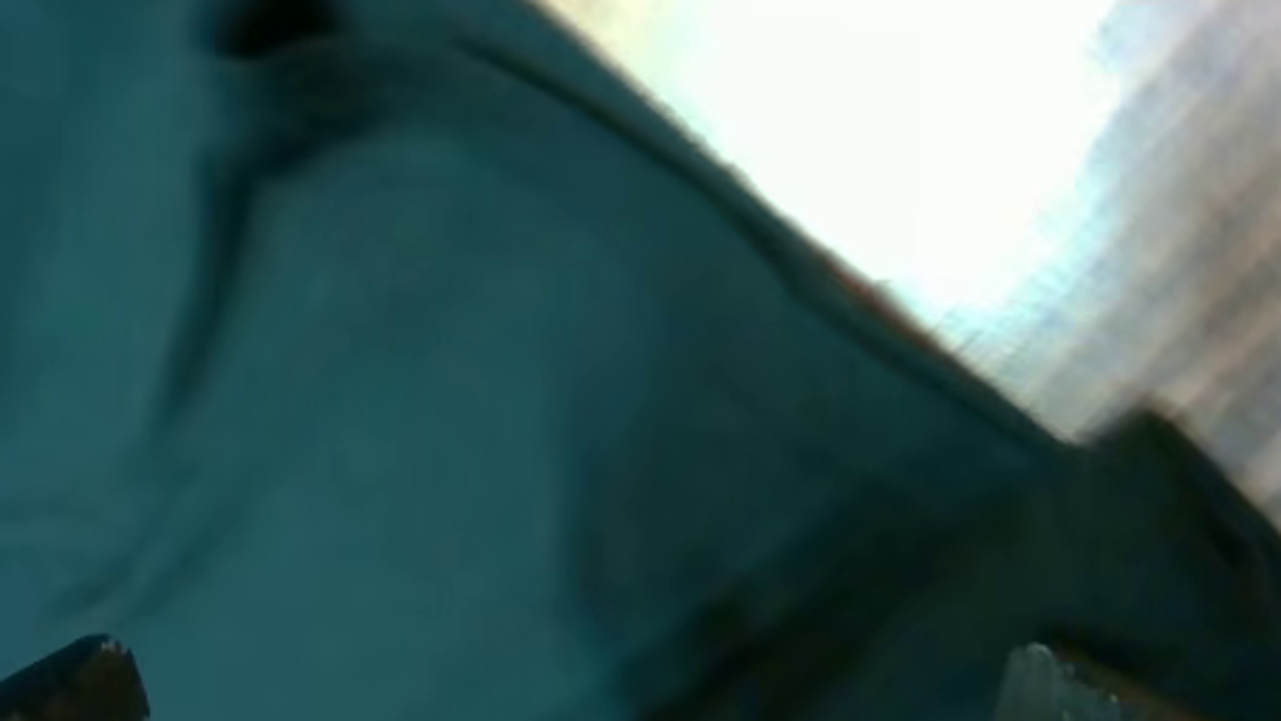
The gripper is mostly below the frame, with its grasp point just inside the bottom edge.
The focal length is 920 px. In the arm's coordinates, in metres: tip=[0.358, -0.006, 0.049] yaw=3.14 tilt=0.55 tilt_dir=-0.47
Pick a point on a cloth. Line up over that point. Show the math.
Cloth: at (360, 388)
Spot straight below the gripper: (744, 514)
Error right in the picture ≈ -0.080 m
Error up in the picture ≈ 0.010 m
Picture right, in the arm's axes = (cos(yaw), sin(yaw)) = (cos(3.14), sin(3.14)) = (-1.000, 0.002)
Picture up, in the arm's axes = (-sin(yaw), cos(yaw)) = (-0.002, -1.000)
Move = error right · picture right + error up · picture up = -0.080 · (-1.000, 0.002) + 0.010 · (-0.002, -1.000) = (0.080, -0.010) m
Target = tip + move = (0.358, -0.006) + (0.080, -0.010) = (0.438, -0.016) m
Distance to move = √(0.080² + (-0.010)²) = 0.081 m
Already lined up (within 0.02 m)? 0.081 ≥ 0.02, so no
